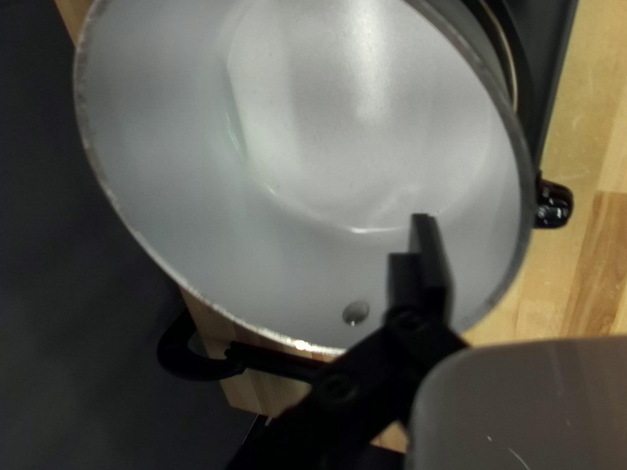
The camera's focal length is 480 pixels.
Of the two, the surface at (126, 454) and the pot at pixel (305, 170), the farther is the surface at (126, 454).
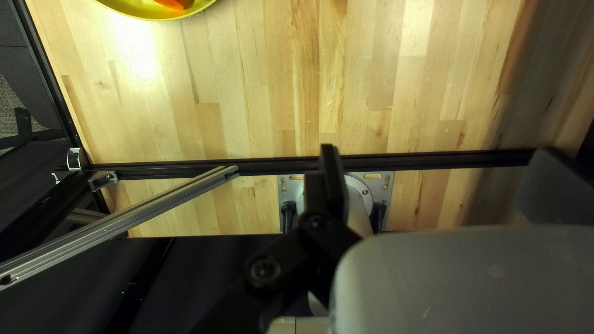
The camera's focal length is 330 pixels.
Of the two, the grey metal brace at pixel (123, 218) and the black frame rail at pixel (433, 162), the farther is the black frame rail.
